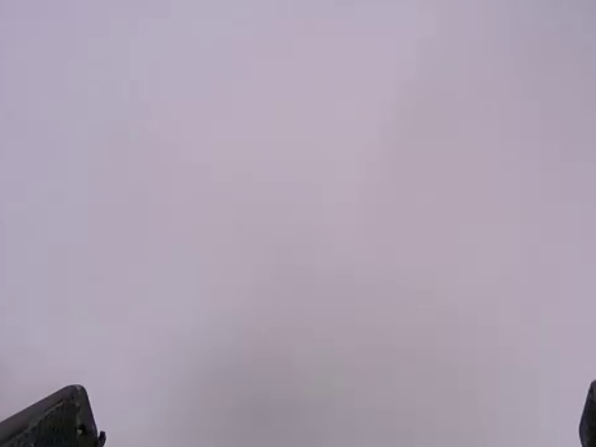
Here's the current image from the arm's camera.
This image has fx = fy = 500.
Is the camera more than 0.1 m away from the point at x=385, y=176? Yes
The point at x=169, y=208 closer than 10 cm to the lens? No
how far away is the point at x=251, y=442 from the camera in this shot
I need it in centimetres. About 25.5 cm
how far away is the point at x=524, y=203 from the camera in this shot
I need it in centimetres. About 30.6 cm
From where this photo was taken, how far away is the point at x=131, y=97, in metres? About 0.299 m
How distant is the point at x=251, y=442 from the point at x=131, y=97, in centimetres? About 20.2 cm
